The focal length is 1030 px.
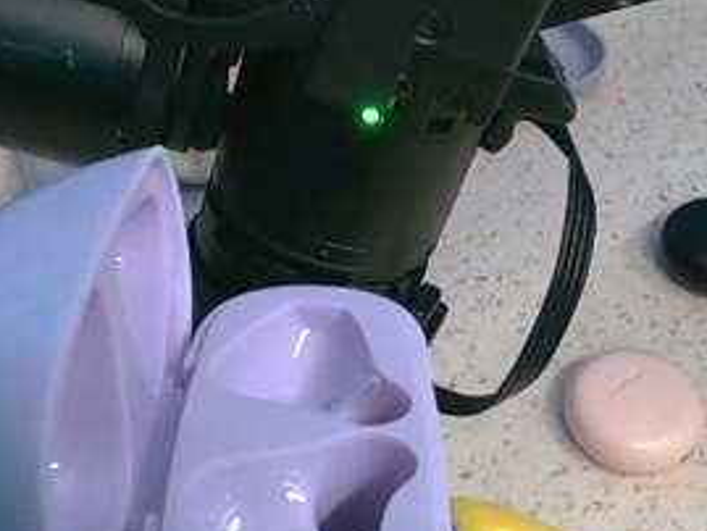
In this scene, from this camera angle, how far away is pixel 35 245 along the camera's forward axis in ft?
0.220

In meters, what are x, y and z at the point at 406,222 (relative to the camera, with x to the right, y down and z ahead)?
(0.011, -0.010, 0.220)

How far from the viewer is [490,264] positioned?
458 millimetres

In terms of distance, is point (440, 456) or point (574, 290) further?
point (574, 290)

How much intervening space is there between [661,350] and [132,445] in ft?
1.231

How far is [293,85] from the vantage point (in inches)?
8.04

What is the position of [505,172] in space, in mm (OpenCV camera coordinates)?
(73, -46, 500)

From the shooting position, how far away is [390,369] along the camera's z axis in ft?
0.276

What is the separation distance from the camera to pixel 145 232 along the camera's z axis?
0.084 meters

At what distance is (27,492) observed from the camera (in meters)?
0.056

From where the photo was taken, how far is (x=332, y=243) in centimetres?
22.0

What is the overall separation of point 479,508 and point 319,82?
0.110 meters

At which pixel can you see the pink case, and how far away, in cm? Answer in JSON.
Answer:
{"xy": [634, 411], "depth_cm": 37.9}

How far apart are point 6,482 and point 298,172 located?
159 mm

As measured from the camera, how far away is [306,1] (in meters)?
0.172

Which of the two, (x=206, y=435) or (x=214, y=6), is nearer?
(x=206, y=435)

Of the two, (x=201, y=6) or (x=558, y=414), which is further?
(x=558, y=414)
